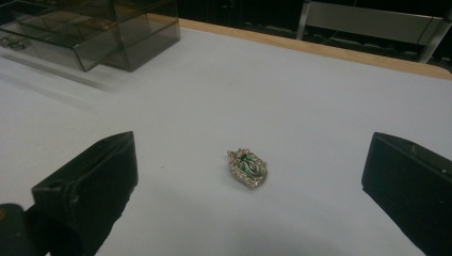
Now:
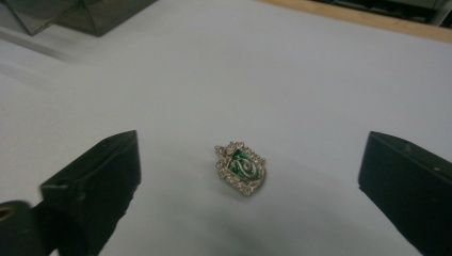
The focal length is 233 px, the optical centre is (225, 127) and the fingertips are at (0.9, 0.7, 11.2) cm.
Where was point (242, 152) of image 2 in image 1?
[248, 156]
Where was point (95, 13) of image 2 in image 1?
[130, 54]
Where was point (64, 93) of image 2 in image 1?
[106, 115]
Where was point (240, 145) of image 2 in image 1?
[246, 151]
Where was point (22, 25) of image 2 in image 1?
[81, 64]
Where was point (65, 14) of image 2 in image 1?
[108, 56]
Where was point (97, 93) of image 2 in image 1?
[132, 114]
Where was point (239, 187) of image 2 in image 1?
[246, 181]
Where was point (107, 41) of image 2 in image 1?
[137, 75]
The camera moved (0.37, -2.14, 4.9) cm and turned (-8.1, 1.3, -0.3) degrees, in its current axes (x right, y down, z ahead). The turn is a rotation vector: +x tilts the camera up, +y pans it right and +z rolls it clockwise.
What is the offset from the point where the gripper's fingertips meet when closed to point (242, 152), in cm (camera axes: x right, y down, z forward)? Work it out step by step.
Same point in image 1: (248, 156)
Lens distortion: small
Corrected for the turn = (248, 156) rotated by (8.1, -1.3, 0.3) degrees = (242, 123)
Shift in y = 123 - 152 = -29 px
Pixels from centre = 123 - 127 = -4 px
Depth = (focal length × move down - pixels from centre × move ahead) / shift = (233 × (-2.14) - (-4) × 4.9) / (-29) = (-498.62 - (-19.6)) / (-29) = -479.02 / (-29) = 16.5 cm
Right of the camera = (x - centre x) × depth / focal length = (242 - 225) × 16.5 / 233 = 1.2 cm
Down from the camera = (y - centre y) × depth / focal length = (152 - 127) × 16.5 / 233 = 1.8 cm
From the fingertips = (right, down, depth) - fingertips = (1.2, 1.8, 16.5) - (0.9, 0.7, 11.2) = (0.3, 1.1, 5.3) cm
Between the fingers? no
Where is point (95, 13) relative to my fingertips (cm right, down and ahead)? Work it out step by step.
Same point in image 1: (130, 54)
Lens distortion: small
Corrected for the turn = (130, 54) rotated by (8.1, -1.3, 0.3) degrees = (119, 14)
Shift in x = 119 - 95 = 24 px
Pixels from centre = 119 - 225 = -106 px
Depth = (focal length × move right - pixels from centre × move ahead) / shift = (233 × 0.37 - (-106) × 4.9) / 24 = (86.21 - (-519.4)) / 24 = 605.61 / 24 = 25.2 cm
Right of the camera ≈ -14.3 cm
Down from the camera ≈ -12.5 cm
From the fingertips = (right, down, depth) - fingertips = (-14.3, -12.5, 25.2) - (0.9, 0.7, 11.2) = (-15.2, -13.2, 14.0) cm
Between the fingers? no
